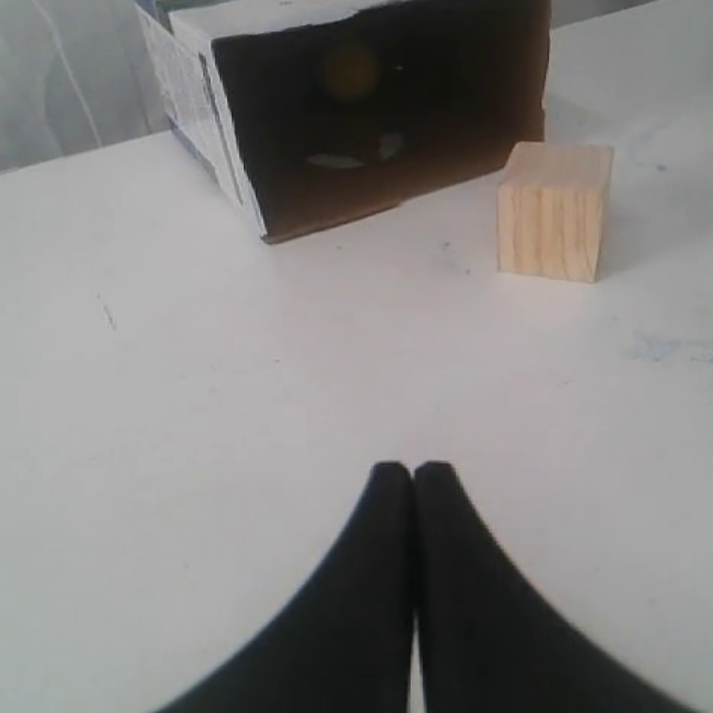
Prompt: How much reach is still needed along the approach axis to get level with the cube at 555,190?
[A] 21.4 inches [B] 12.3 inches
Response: [B] 12.3 inches

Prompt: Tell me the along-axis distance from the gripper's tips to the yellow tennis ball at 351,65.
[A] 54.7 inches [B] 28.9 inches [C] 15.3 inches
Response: [C] 15.3 inches

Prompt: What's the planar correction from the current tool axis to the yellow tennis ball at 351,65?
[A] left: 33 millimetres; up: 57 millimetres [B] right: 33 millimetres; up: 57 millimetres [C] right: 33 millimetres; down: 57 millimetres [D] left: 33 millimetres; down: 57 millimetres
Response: [A] left: 33 millimetres; up: 57 millimetres

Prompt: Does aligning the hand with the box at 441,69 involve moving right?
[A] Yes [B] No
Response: [A] Yes

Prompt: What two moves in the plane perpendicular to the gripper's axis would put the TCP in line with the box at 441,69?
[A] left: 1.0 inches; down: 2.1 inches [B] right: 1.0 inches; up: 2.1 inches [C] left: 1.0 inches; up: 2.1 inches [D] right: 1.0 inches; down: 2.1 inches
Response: [B] right: 1.0 inches; up: 2.1 inches

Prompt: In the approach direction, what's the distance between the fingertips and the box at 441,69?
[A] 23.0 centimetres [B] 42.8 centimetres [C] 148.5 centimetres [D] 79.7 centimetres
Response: [B] 42.8 centimetres

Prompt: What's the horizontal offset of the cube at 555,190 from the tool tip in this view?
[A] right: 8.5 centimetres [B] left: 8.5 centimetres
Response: [A] right: 8.5 centimetres

